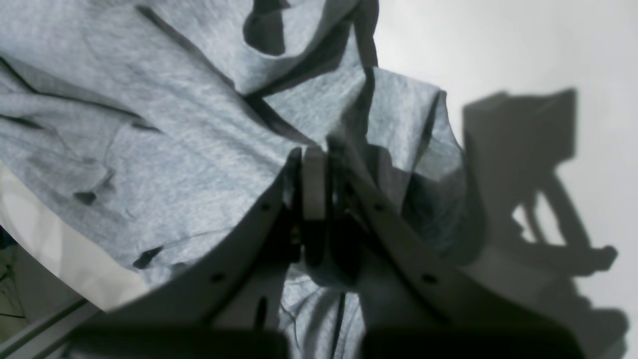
[request] What's the distance to the surface at (552, 290) from the camera position in cm?
[reply] 14.1 cm
[request] What's the distance to the surface at (93, 271) from the camera position in cm?
[reply] 28.3 cm
[request] What's the distance to the surface at (574, 160) from the camera position in cm?
[reply] 12.2 cm
[request] What's the distance to the surface at (386, 297) from the camera position in cm?
[reply] 6.8 cm
